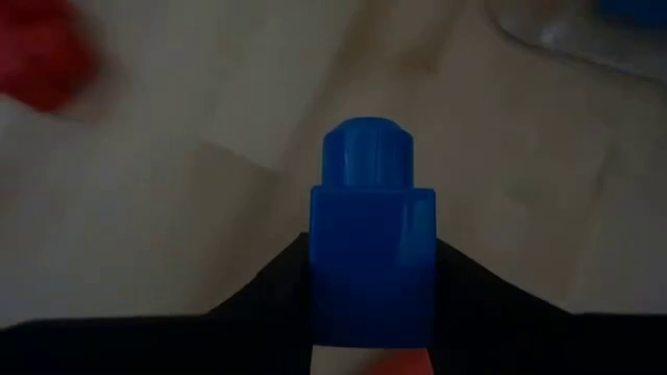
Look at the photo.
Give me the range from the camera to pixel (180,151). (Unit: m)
Somewhere near 0.174 m.
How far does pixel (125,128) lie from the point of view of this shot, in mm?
Roughly 177 mm from the viewpoint.
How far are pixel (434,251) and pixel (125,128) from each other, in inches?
It comes to 6.8 in.
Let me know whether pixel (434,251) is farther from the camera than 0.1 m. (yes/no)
No
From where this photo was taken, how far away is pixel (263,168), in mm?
It's 172 mm away.
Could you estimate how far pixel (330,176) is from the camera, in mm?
I'd estimate 92 mm.
